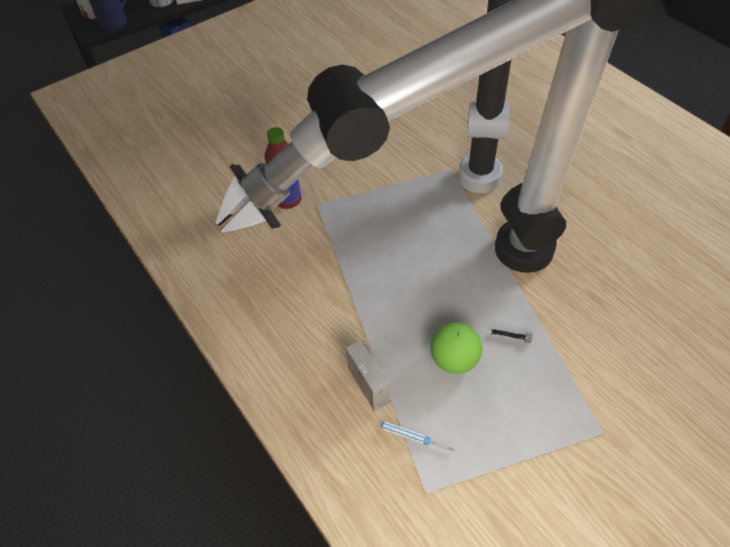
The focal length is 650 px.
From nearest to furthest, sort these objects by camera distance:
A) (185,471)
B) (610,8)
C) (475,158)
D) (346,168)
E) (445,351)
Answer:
(610,8) → (445,351) → (475,158) → (346,168) → (185,471)

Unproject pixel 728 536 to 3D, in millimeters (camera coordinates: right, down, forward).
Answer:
(489, 354, 885)

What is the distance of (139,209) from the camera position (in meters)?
1.288

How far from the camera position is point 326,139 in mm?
765

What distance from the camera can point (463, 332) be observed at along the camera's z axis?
39.51 inches

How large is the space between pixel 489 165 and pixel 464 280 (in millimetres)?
242

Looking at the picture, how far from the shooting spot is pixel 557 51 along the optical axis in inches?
60.60

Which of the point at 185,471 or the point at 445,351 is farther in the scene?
the point at 185,471

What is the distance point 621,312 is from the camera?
1103 millimetres

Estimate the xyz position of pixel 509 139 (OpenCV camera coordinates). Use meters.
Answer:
(0.301, -0.279, 1.366)

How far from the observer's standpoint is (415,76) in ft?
2.516

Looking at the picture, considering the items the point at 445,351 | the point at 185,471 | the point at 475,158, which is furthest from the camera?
the point at 185,471

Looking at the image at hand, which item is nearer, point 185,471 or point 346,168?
point 346,168

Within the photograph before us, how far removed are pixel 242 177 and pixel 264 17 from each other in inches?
38.32

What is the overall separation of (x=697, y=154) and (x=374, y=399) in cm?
85.2

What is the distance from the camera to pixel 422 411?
1.006 meters

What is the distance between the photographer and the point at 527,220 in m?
1.067

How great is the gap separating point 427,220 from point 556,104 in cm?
38.8

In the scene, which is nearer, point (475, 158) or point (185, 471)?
point (475, 158)

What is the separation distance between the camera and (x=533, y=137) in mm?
1368

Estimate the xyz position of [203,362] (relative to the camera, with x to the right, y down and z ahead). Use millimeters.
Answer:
(-490, 272, 1980)

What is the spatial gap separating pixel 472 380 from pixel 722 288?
0.472 m

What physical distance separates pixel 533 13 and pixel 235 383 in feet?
2.264
